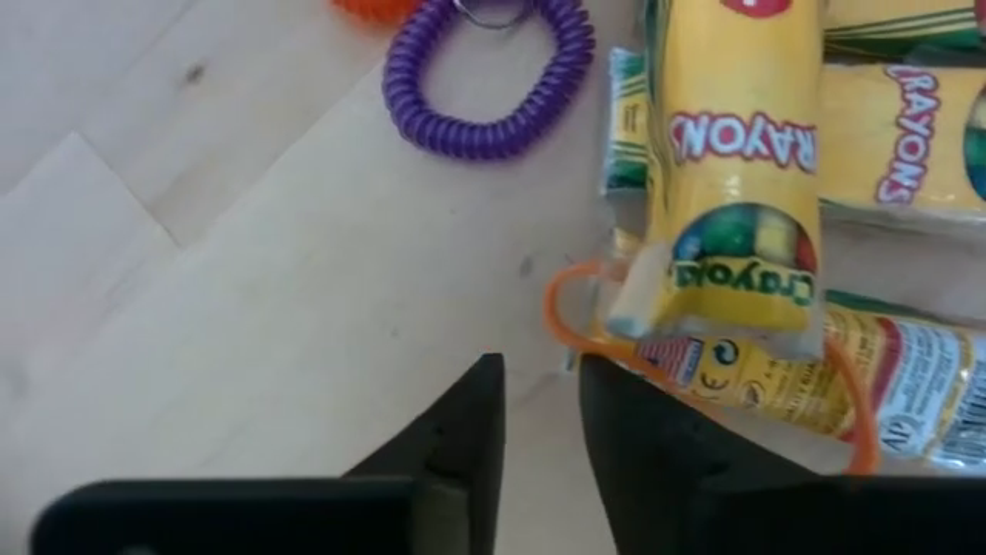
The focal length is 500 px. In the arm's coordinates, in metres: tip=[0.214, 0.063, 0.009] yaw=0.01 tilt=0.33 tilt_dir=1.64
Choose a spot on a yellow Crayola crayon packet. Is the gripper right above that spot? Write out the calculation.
Yellow Crayola crayon packet: pixel (724, 272)
Going straight down, the gripper lands at: (537, 352)
Offset right in the picture ≈ 0.026 m
Offset up in the picture ≈ 0.021 m
Picture right, in the arm's axes = (cos(yaw), sin(yaw)) = (cos(0.01), sin(0.01)) = (1.000, 0.010)
Picture up, in the arm's axes = (-sin(yaw), cos(yaw)) = (-0.010, 1.000)
Move = offset right × picture right + offset up × picture up = 0.026 × (1.000, 0.010) + 0.021 × (-0.010, 1.000) = (0.026, 0.021) m
Goal = tip + move = (0.214, 0.063) + (0.026, 0.021) = (0.240, 0.084) m
Distance to move = √(0.026² + 0.021²) = 0.033 m
Lined up (within 0.02 m)? 0.033 ≥ 0.02, so no
